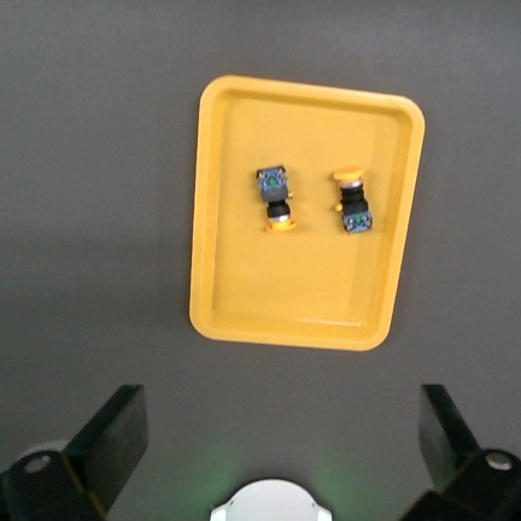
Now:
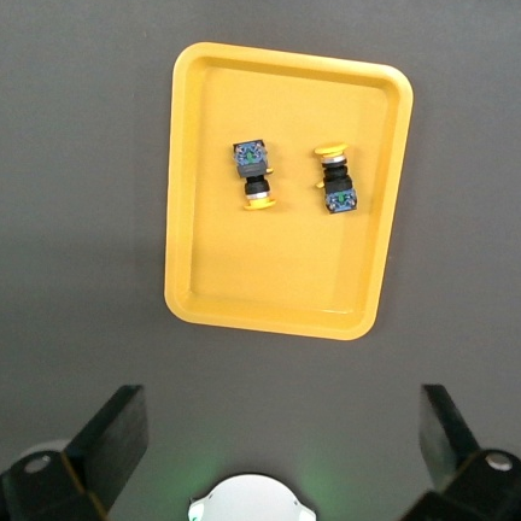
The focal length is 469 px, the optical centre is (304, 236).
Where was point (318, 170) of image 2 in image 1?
[336, 193]
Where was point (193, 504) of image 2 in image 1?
[214, 511]
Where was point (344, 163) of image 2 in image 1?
[361, 187]
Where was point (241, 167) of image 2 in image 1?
[264, 192]
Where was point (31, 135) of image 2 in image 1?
[57, 164]
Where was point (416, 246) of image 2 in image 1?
[426, 261]
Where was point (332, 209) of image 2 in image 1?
[349, 229]
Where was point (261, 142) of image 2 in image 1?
[282, 169]
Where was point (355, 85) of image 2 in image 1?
[369, 113]
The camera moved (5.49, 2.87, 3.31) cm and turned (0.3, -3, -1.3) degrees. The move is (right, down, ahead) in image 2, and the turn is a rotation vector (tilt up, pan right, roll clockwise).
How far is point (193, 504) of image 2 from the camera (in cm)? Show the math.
Match in image 1: (214, 511)
Lens distortion: small
Without the rotation = (214, 511) rotated by (-0.3, 3, 1.3) degrees = (233, 510)
Parallax in x = 233 - 193 = 40 px
Pixels from centre = 233 - 304 = -71 px
Depth = (focal length * move right - pixels from centre * move ahead) / parallax = (469 * 5.49 - (-71) * 3.31) / 40 = (2574.81 - (-235.01)) / 40 = 2809.82 / 40 = 70.2 cm
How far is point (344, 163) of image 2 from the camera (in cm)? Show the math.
Match in image 1: (361, 187)
Lens distortion: small
Without the rotation = (361, 187) rotated by (-0.3, 3, 1.3) degrees = (387, 191)
Parallax in x = 387 - 344 = 43 px
Pixels from centre = 387 - 304 = 83 px
Depth = (focal length * move right - pixels from centre * move ahead) / parallax = (469 * 5.49 - 83 * 3.31) / 43 = (2574.81 - 274.73) / 43 = 2300.08 / 43 = 53.5 cm
